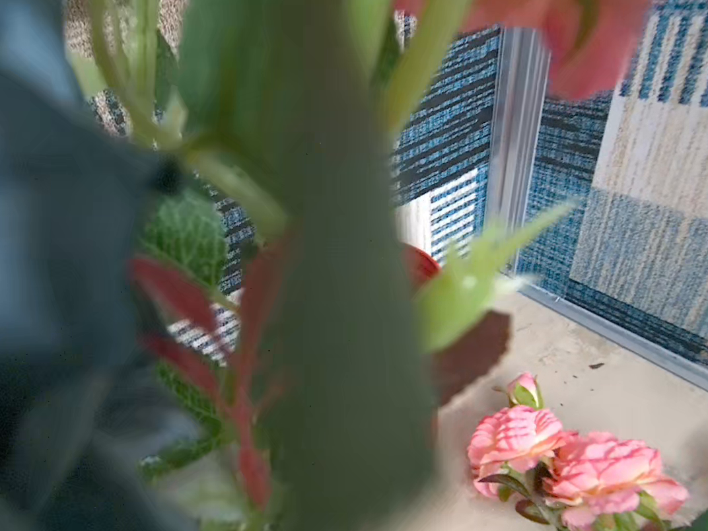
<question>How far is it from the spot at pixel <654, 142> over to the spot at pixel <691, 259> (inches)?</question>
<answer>4.2</answer>
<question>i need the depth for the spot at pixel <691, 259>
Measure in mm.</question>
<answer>477</answer>
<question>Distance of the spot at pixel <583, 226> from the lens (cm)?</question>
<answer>55.0</answer>
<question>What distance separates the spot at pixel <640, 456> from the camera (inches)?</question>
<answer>12.2</answer>
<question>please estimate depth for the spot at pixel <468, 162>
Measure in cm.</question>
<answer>55.8</answer>
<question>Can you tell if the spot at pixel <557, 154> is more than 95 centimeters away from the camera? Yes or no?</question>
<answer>no</answer>
